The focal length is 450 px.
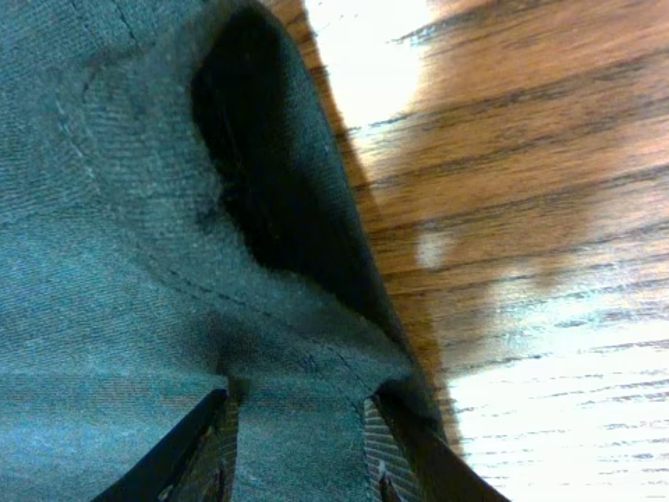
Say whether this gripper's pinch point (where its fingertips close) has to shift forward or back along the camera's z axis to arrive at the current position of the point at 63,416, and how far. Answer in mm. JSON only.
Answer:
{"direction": "forward", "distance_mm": 21}

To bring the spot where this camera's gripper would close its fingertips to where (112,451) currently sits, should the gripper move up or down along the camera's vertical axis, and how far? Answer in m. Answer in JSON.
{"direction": "down", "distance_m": 0.020}

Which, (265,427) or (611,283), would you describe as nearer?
(611,283)

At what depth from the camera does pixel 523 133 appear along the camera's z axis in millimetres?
66

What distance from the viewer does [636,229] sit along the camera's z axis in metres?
0.070

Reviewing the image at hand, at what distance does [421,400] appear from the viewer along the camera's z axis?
3.52 inches

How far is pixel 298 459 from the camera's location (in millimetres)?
106

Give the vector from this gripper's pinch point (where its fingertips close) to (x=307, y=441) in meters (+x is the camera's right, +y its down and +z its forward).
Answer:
(0.001, 0.009, 0.008)

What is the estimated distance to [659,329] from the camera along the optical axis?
3.09 inches

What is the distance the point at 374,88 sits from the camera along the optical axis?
6.5 cm

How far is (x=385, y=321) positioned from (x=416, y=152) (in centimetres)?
3.1

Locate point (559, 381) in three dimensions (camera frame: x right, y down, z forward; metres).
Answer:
(0.042, 0.025, 0.088)

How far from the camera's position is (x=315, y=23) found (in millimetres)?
62

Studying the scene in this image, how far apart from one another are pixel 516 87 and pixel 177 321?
0.073 meters

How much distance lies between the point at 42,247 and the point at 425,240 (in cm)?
7.4

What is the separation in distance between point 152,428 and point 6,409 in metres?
0.047

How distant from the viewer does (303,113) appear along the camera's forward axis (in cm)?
6.8

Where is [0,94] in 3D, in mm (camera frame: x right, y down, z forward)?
(-58, -27, 74)

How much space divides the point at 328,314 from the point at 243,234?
21mm

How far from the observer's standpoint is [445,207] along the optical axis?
2.89 inches

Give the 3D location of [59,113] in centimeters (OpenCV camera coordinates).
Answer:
(-4.7, -2.3, 7.3)

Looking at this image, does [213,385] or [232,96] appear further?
[213,385]

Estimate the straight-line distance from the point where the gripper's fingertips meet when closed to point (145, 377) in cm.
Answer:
3.8

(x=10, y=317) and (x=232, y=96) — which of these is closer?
(x=232, y=96)

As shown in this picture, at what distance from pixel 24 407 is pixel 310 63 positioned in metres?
0.120
